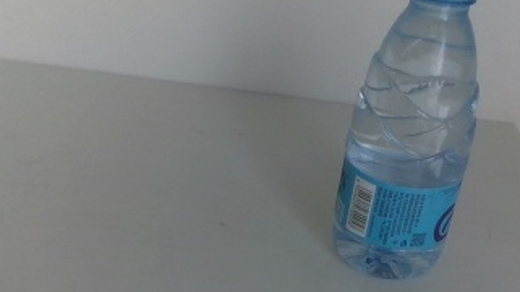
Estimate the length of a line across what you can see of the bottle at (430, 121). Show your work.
Physical size ≈ 6.2 cm
Endpoints: (356, 104), (473, 131)
Apparent size = sqrt((473 - 356)^2 + (131 - 104)^2) = 120 px
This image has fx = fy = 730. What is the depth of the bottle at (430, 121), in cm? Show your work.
Depth = focal length * physical size / apparent size = 730 * 6.2 / 120 = 37.7 cm
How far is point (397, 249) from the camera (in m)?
0.40
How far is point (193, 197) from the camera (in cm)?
47.8
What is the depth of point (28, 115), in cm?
54.6
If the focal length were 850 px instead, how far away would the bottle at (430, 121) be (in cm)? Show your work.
Depth = focal length * physical size / apparent size = 850 * 6.2 / 120 = 43.9 cm
